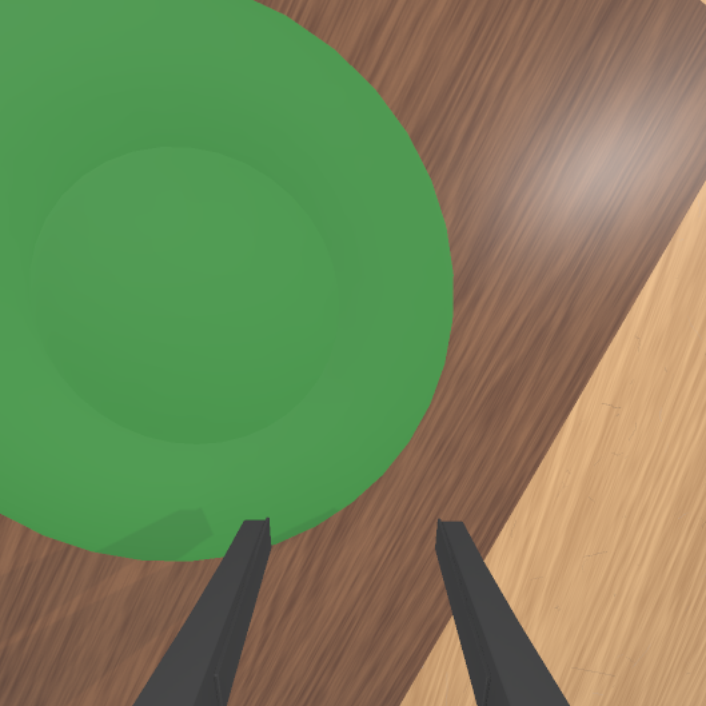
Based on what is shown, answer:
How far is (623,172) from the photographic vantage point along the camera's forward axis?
0.504 ft

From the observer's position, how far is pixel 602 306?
162mm

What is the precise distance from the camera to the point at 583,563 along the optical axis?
184 millimetres

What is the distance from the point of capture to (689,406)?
177 millimetres

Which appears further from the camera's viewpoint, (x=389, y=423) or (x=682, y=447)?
(x=682, y=447)

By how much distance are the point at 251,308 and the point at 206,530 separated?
0.289 feet

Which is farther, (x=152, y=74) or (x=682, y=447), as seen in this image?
(x=682, y=447)

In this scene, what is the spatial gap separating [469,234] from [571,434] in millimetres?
108

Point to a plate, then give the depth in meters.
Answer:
(194,271), 0.134 meters

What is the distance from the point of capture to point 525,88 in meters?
0.14

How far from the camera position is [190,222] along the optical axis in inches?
5.16

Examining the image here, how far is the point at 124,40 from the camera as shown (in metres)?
0.11

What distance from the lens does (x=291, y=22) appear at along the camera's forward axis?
114mm

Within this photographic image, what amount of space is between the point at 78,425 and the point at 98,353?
1.11 inches

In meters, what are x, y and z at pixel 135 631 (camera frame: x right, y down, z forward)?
(-0.097, 0.125, 0.157)

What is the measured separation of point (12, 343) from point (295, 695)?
7.93 inches

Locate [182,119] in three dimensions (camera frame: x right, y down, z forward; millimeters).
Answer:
(-58, -79, 123)

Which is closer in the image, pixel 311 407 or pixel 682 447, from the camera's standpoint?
pixel 311 407
